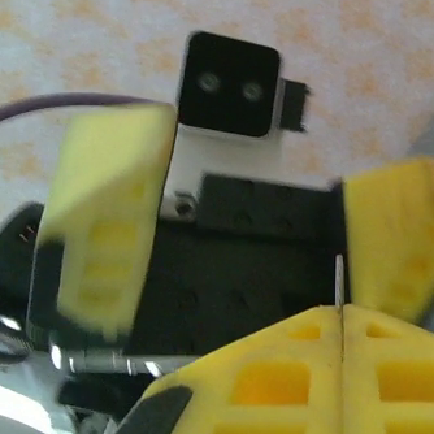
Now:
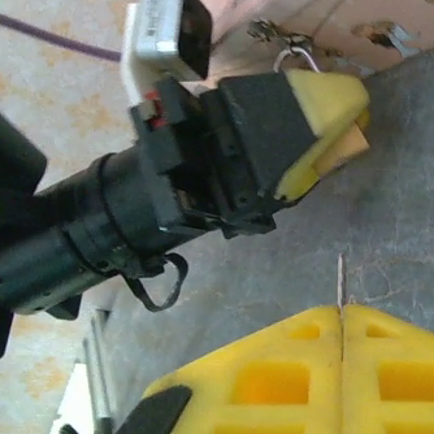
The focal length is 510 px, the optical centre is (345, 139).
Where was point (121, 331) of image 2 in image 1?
hidden
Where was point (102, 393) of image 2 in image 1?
hidden
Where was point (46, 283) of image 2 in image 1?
moved
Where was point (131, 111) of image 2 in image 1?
moved
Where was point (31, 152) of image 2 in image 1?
moved
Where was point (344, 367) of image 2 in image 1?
on the gripper
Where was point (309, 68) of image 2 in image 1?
out of view
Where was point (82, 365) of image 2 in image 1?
hidden
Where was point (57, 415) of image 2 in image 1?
hidden
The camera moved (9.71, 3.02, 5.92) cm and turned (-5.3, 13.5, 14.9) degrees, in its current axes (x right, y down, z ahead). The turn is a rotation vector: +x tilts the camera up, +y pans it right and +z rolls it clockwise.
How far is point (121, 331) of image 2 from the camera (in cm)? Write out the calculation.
Same point in image 1: hidden, so can't triangulate
Estimated depth ≈ 56.5 cm
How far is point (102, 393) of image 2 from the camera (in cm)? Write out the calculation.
Same point in image 1: hidden, so can't triangulate
Estimated depth ≈ 55.4 cm
